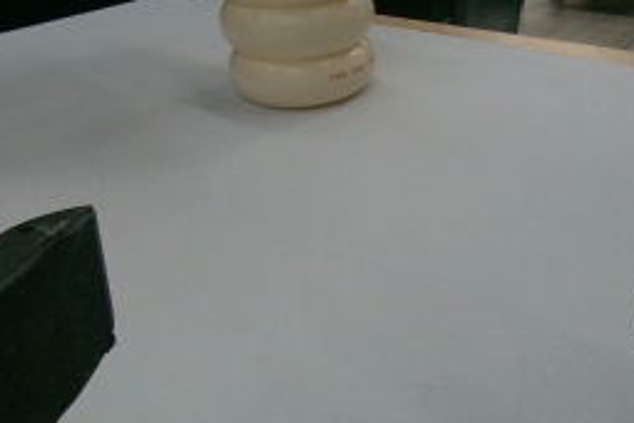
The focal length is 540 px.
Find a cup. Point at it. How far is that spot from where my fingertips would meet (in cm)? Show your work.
Where the fingertips would meet: at (379, 275), depth ≈ 11.2 cm
Cup: at (297, 18), depth ≈ 32.7 cm
Forward = object depth - fingertip depth = 32.7 - 11.2 = 21.5 cm
Right of the fingertips ≈ -3.3 cm
Down from the fingertips ≈ -14.0 cm
Total distance = sqrt(forward^2 + right^2 + down^2) = sqrt(21.5^2 + (-3.3)^2 + (-14.0)^2) = 25.9 cm
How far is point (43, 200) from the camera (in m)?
0.28
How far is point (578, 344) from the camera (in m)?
0.18
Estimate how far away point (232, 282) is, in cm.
22.0
